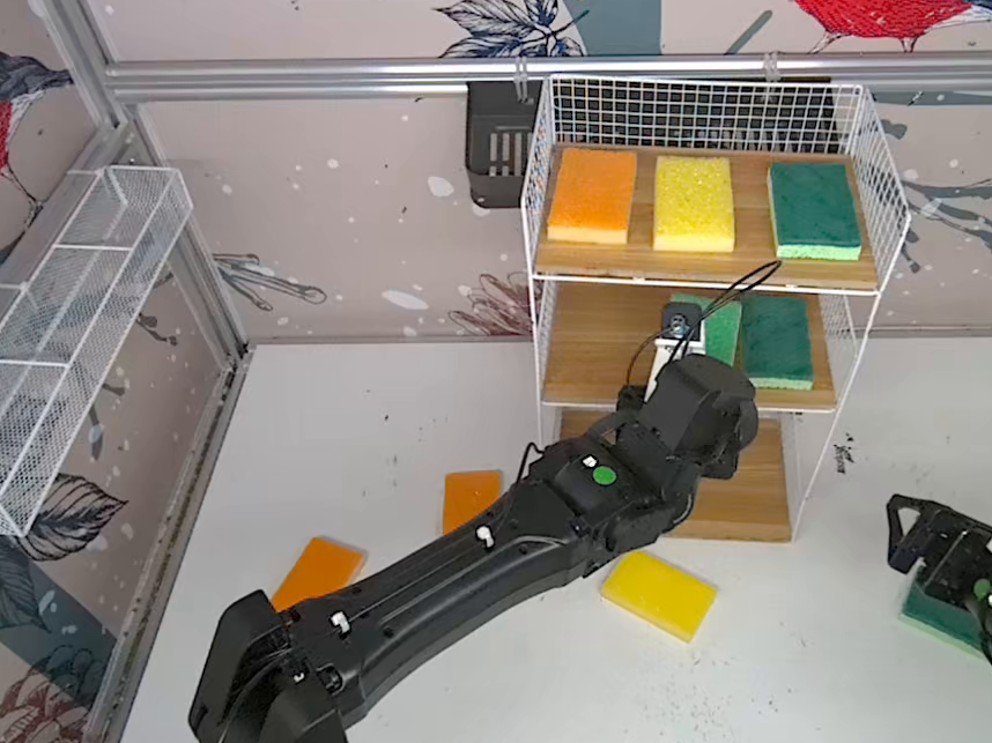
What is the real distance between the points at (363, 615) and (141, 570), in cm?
73.1
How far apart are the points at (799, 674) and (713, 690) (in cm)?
9.6
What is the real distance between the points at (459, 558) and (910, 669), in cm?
63.4
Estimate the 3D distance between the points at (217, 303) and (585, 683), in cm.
76.0
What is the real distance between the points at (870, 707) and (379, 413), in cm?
71.0
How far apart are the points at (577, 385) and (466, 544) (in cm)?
37.0
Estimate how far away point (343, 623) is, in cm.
46.2
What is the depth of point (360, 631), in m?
0.464
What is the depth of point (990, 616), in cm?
62.6
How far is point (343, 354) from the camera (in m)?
1.227
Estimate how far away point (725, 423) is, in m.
0.580
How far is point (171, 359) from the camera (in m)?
1.135
